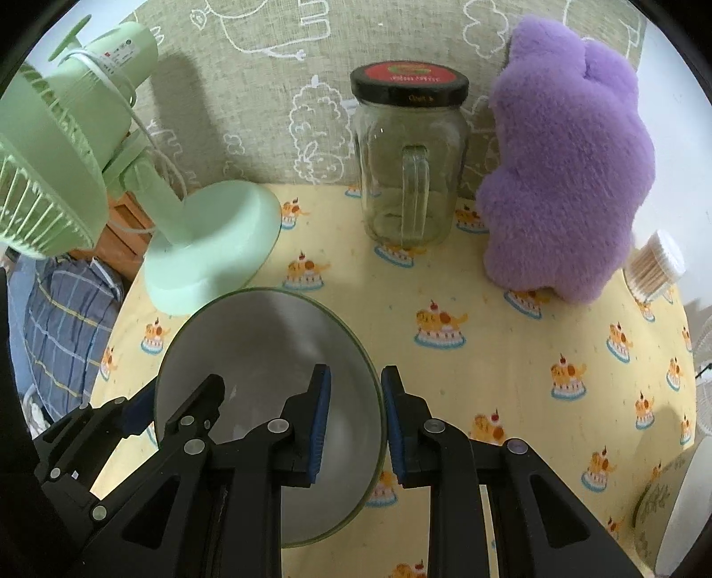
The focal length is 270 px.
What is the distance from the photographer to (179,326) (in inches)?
8.38

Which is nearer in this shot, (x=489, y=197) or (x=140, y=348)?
(x=489, y=197)

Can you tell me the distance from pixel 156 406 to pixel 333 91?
26.4 cm

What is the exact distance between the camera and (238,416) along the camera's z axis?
0.156 m

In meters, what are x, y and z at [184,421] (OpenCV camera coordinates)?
(-0.073, 0.050, 0.094)

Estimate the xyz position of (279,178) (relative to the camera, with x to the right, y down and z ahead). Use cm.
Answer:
(-8.7, -14.7, 28.8)

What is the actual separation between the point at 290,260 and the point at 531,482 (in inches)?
8.81

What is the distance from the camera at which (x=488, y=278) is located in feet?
0.667

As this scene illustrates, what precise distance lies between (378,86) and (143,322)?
0.286m

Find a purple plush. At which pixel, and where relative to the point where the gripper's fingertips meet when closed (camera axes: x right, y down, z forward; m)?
[565,169], offset (0.123, -0.116, -0.019)

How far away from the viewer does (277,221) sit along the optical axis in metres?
0.249

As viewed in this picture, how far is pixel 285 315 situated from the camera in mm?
137

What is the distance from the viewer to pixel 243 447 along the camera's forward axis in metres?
0.067

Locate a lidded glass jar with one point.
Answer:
(410, 165)

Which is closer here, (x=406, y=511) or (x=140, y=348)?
(x=406, y=511)

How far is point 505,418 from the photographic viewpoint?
0.506 ft

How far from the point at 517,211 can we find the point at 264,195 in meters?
0.230

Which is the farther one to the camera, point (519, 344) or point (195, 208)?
point (195, 208)

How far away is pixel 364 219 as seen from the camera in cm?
22.0
